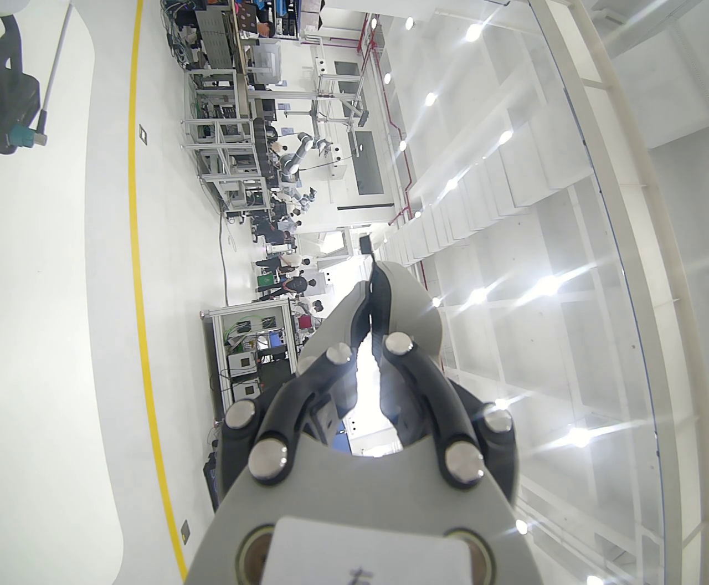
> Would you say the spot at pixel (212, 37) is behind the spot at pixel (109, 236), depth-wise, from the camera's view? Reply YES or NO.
YES.
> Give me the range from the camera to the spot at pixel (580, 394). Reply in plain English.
Looks like 3.23 m.
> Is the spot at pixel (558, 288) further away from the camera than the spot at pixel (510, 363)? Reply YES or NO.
NO.
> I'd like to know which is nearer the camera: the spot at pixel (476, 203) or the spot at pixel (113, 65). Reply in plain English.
The spot at pixel (113, 65).
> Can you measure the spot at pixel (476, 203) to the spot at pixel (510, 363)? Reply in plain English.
Close to 2.57 m.
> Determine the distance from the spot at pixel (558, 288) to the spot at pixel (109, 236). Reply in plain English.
Roughly 4.43 m in a straight line.
